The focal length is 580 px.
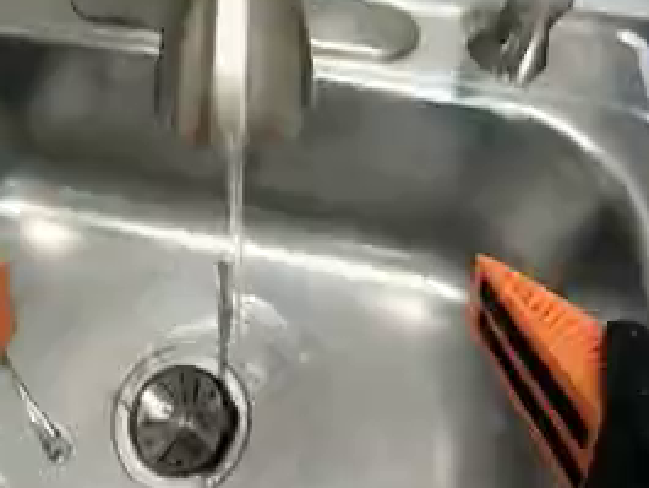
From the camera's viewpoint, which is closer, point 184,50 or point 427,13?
point 184,50

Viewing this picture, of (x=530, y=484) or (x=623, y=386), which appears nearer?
(x=623, y=386)

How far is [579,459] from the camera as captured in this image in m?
0.144

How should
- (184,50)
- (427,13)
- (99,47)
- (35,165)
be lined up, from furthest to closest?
(35,165)
(427,13)
(99,47)
(184,50)

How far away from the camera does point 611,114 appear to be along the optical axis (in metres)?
0.413

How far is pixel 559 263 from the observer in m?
0.458

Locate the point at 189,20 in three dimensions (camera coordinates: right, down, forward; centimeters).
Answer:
(-4.1, -6.8, 16.8)

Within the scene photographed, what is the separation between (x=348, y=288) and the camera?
0.559 meters

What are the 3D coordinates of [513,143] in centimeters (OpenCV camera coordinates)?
(12.9, -7.2, 42.6)

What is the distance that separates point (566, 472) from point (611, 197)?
0.292 meters

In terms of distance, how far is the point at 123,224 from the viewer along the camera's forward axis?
0.546 m

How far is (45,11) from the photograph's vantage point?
394 mm

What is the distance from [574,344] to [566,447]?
2.2cm

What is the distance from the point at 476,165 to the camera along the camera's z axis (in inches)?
17.75

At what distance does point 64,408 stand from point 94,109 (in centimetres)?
25.4

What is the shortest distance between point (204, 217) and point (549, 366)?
429 mm

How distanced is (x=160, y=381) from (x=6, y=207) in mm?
220

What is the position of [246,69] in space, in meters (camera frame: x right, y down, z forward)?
(-0.023, -0.052, 0.168)

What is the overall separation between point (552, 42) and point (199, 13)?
0.343 m

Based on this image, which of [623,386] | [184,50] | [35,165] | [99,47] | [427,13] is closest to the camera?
[623,386]

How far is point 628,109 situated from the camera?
0.416 m

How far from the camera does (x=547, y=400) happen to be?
157 millimetres

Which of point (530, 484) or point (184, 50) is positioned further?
point (530, 484)
